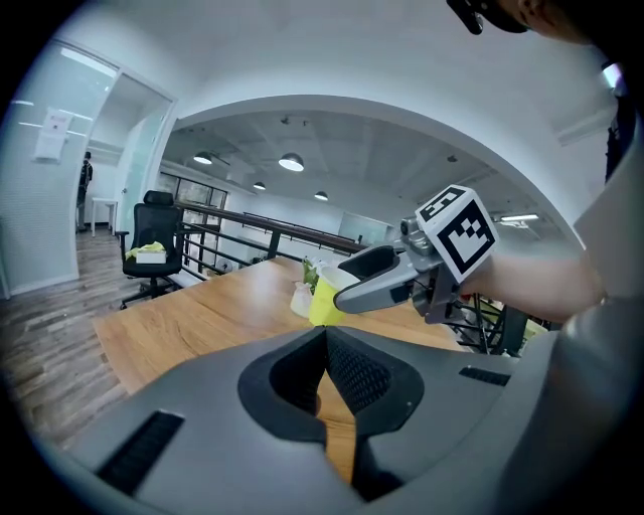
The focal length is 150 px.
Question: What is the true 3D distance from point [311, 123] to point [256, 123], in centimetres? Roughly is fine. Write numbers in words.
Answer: One hundred forty-four centimetres

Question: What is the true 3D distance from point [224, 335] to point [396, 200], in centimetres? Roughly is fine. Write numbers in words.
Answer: Six hundred twenty-five centimetres

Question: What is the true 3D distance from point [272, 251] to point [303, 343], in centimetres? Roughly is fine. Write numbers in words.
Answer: One hundred twenty-one centimetres

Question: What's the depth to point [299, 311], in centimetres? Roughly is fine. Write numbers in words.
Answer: Forty-five centimetres

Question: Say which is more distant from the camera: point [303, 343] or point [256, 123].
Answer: Point [256, 123]

